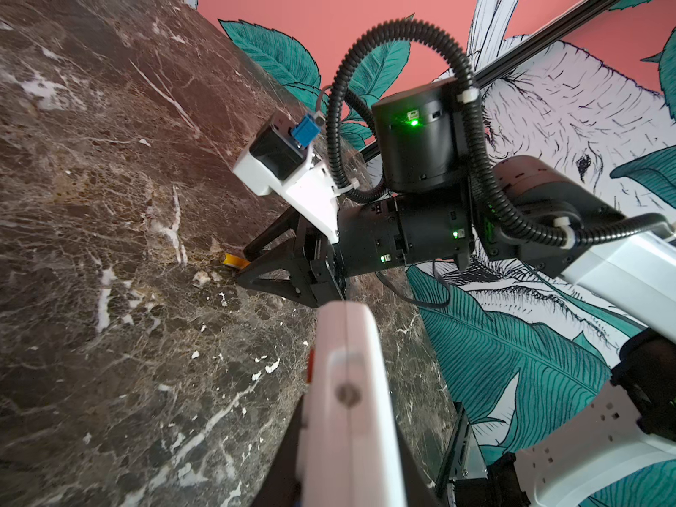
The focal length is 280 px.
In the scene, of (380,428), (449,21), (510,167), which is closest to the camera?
(380,428)

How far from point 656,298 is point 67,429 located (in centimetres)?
37.8

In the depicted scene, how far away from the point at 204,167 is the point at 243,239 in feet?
0.265

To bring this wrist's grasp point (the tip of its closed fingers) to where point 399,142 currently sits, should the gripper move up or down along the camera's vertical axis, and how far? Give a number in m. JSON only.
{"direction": "up", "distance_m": 0.117}

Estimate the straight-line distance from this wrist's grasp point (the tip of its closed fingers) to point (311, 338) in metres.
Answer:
0.253

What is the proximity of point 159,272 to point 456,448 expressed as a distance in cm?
63.5

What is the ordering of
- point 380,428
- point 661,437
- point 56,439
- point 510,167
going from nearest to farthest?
point 380,428 → point 56,439 → point 510,167 → point 661,437

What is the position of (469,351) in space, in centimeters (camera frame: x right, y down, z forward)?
(34.8, 24.2, 75.5)

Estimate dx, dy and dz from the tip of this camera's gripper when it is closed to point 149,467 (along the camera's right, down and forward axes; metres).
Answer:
(-0.112, 0.071, 0.078)

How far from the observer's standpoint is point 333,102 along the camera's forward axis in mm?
165

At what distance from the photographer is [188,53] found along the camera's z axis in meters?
0.342

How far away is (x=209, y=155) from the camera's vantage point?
310 mm

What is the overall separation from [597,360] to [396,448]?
817 mm

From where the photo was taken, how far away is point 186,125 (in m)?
0.299

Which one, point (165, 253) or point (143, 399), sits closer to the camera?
point (143, 399)

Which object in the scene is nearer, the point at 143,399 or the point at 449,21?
the point at 143,399

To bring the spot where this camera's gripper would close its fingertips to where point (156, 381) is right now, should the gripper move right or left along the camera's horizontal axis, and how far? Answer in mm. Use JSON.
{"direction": "left", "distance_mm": 120}

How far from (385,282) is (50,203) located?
0.523 m

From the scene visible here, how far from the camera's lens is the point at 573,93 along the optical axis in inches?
26.51

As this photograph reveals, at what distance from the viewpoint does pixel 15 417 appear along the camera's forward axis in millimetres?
138

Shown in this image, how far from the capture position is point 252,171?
7.61 inches

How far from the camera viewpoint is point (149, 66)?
0.285 meters

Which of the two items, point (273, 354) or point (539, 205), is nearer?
point (539, 205)

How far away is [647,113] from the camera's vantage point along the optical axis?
1.976ft

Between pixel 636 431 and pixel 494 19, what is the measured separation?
752 mm

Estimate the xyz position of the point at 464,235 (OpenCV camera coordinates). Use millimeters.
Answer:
(97, -13, 216)

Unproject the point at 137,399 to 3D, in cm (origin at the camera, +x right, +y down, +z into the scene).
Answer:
(-12.4, 8.4, 18.0)
